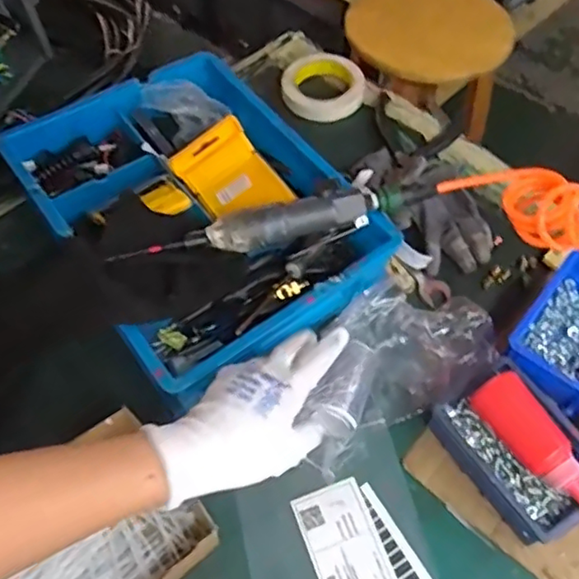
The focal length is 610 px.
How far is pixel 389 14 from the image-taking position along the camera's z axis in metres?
1.088

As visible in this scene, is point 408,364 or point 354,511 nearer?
point 354,511

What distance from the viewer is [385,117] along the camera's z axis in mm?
805

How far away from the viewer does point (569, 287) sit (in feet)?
2.081

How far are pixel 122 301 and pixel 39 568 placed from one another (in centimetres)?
22.6

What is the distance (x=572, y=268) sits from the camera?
24.71 inches

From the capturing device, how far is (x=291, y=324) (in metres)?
0.559

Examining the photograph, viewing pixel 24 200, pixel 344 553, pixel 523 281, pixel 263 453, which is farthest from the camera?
pixel 24 200

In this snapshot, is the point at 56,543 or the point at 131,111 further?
the point at 131,111

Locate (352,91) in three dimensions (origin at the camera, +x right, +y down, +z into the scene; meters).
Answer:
(0.086, -0.271, 0.825)

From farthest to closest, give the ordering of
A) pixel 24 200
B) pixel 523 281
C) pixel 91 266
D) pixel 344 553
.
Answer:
1. pixel 24 200
2. pixel 523 281
3. pixel 91 266
4. pixel 344 553

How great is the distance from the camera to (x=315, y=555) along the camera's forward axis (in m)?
0.513

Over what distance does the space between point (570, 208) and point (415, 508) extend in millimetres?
312

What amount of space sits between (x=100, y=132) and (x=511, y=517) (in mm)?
611

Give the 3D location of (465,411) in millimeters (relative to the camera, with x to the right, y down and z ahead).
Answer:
(161, 111, 546)

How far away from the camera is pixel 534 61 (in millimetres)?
2269

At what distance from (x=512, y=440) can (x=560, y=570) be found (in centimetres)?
12.8

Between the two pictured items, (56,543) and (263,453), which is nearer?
(56,543)

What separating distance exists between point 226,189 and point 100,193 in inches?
5.41

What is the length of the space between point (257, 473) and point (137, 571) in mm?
156

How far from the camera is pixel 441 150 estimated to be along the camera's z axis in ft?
2.542

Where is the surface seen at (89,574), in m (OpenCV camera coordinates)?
(-0.161, 0.230, 0.496)

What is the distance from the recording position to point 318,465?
50.5 cm
